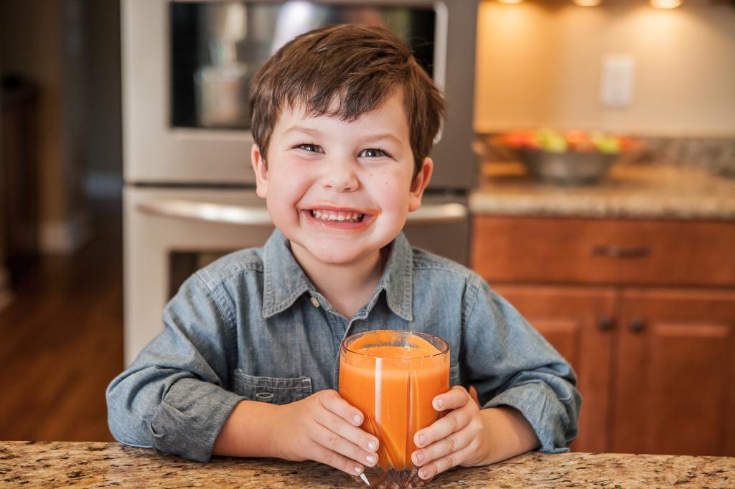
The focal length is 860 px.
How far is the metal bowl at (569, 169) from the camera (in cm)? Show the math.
Edges: (520, 155), (616, 159)
True size ~ 26.8 cm
Size in pixels = sqrt((616 - 520)**2 + (159 - 155)**2) = 96 px
Depth = focal length * true size / size in pixels = 860 * 26.8 / 96 = 240.1 cm
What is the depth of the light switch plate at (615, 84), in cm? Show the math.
Edges: (619, 54), (616, 107)
True size ~ 17.3 cm
Size in pixels = sqrt((619 - 616)**2 + (107 - 54)**2) = 53 px
Depth = focal length * true size / size in pixels = 860 * 17.3 / 53 = 280.7 cm
